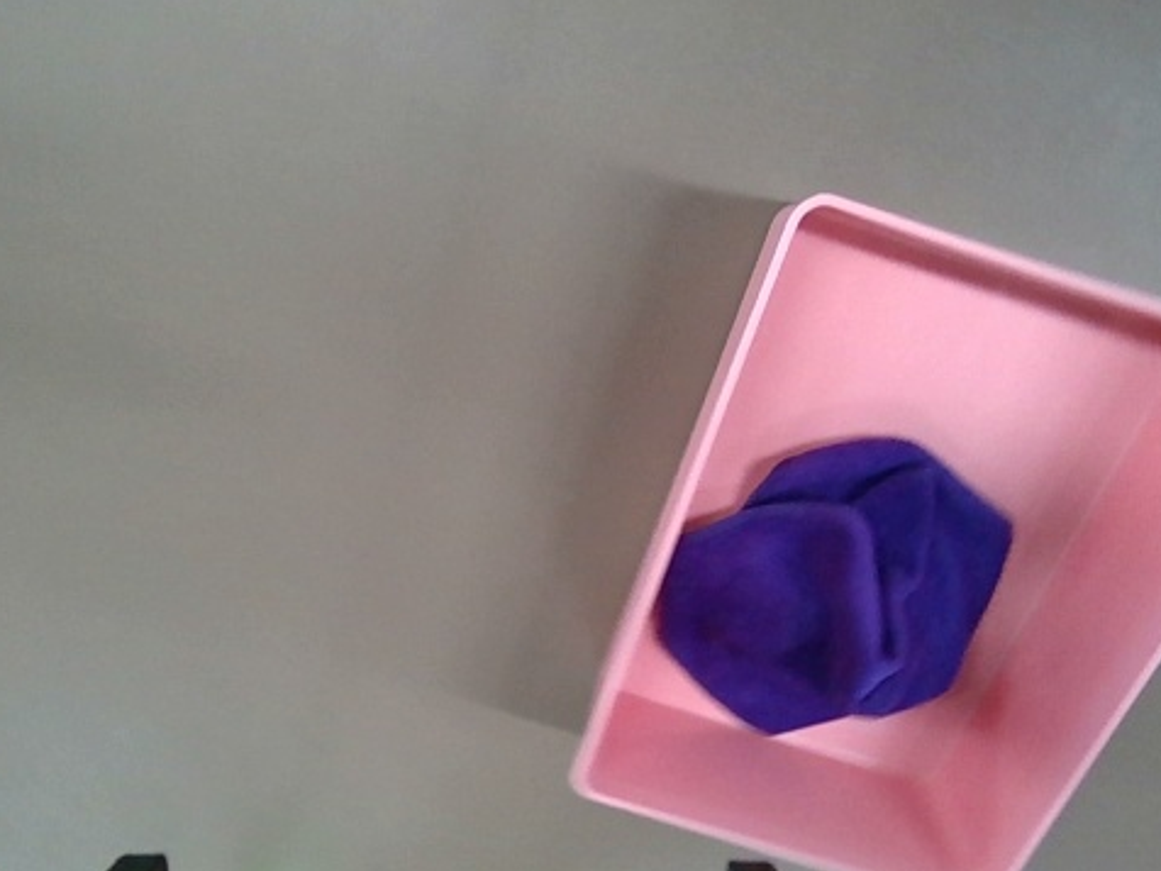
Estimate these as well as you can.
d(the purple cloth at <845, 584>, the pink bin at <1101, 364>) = 17 cm
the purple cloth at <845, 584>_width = 16 cm
